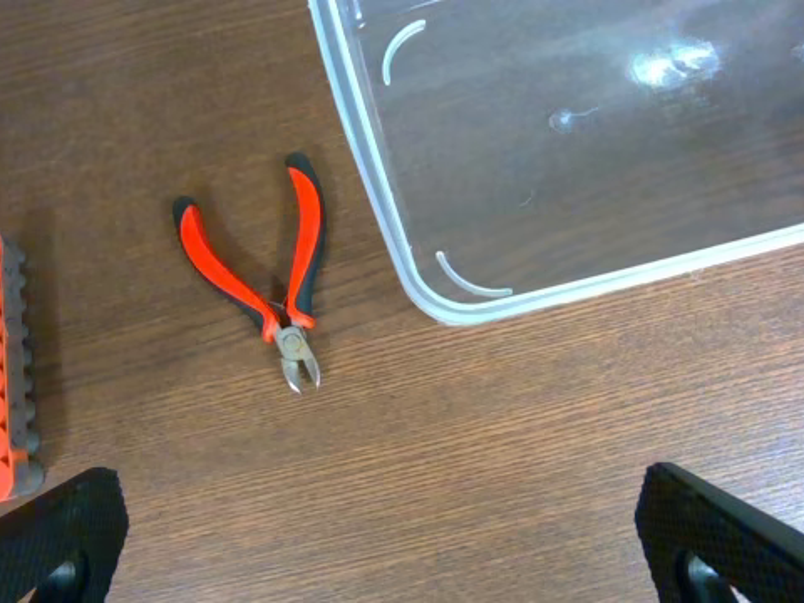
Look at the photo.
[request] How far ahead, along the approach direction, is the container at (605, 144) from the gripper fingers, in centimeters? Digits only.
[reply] 19.3
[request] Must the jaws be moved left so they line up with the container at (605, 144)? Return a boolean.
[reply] false
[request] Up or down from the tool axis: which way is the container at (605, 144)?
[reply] up
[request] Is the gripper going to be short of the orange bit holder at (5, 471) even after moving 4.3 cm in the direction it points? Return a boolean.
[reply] true
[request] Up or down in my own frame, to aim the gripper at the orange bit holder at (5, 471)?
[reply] down
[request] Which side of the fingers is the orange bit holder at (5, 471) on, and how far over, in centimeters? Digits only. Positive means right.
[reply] -15.9
